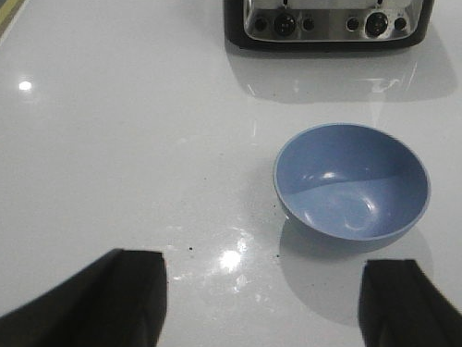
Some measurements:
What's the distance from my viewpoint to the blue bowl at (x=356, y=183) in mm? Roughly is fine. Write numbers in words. four hundred fifty-one millimetres
